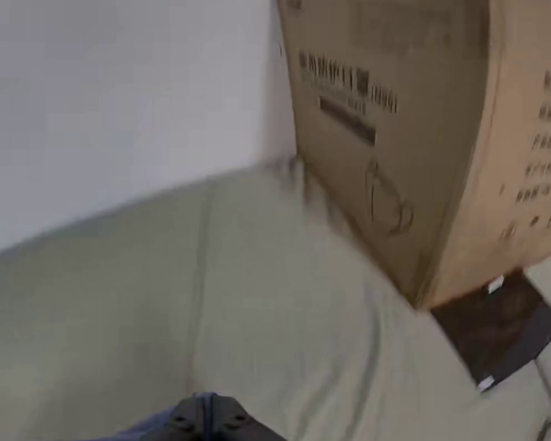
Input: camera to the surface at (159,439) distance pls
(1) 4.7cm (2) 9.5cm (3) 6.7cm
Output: 3
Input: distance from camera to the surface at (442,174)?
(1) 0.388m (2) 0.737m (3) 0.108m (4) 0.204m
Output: 1
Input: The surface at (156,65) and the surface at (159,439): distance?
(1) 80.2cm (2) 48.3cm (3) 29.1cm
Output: 1
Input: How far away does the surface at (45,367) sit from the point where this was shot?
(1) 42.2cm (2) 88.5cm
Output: 1
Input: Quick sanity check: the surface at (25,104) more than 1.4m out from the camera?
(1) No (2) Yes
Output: 1
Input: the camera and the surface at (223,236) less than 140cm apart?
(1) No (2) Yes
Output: 2
